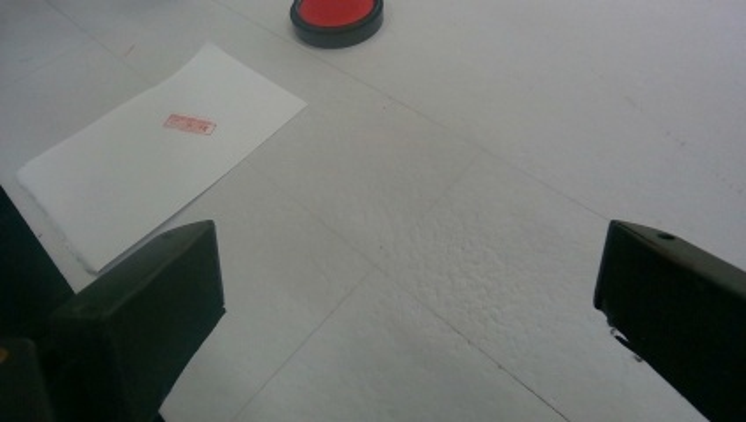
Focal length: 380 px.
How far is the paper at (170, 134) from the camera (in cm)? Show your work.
True span ≈ 14.8 cm
Edges: (55, 223), (252, 73)
Span in pixels = √((252 - 55)² + (223 - 73)²) = 248 px
Depth = focal length × true span / span in pixels = 380 × 14.8 / 248 = 22.7 cm
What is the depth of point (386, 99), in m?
0.241
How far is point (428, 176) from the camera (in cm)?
20.8
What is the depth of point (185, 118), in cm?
24.5
